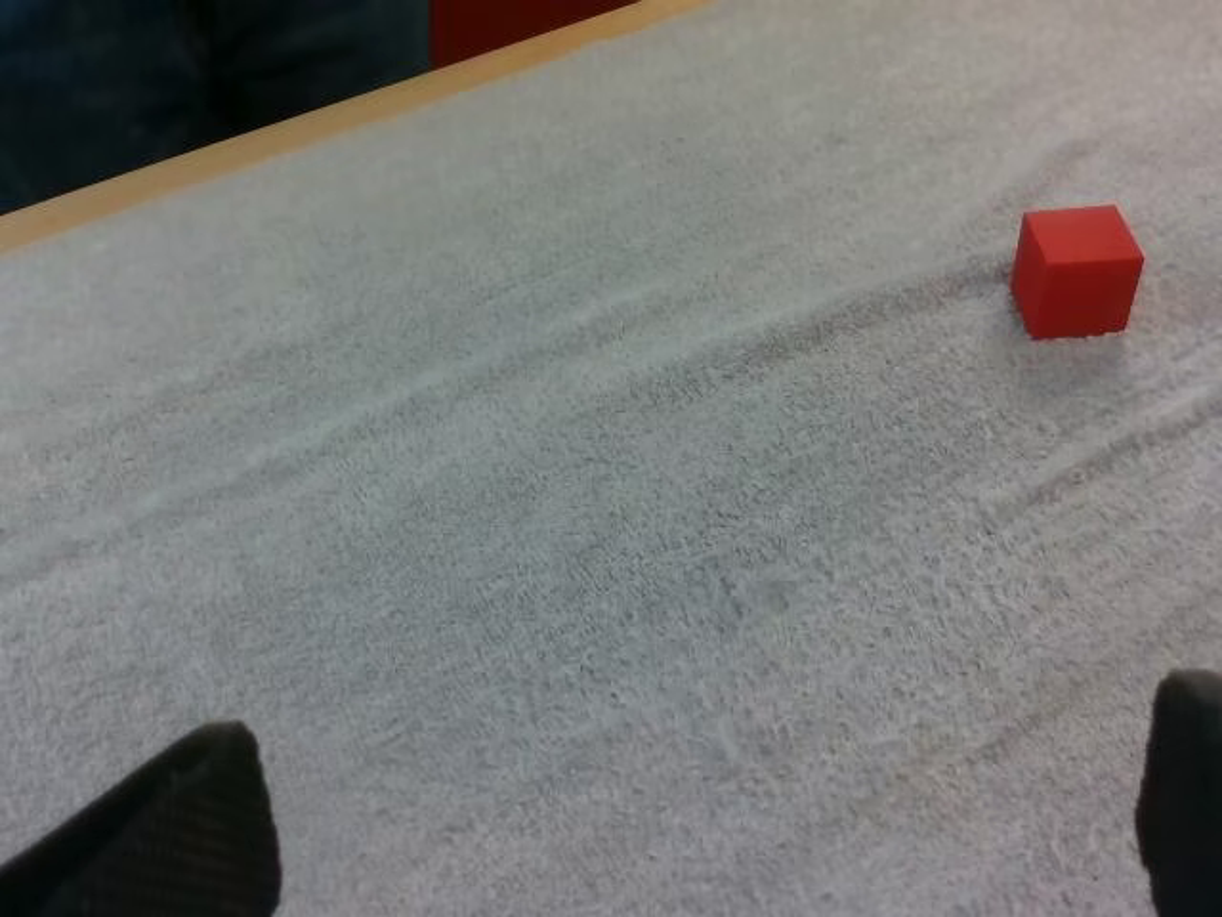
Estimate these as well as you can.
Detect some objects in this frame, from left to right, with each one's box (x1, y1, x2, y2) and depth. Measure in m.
- gray towel: [0, 0, 1222, 917]; 0.440 m
- red cube: [1012, 204, 1144, 338]; 0.450 m

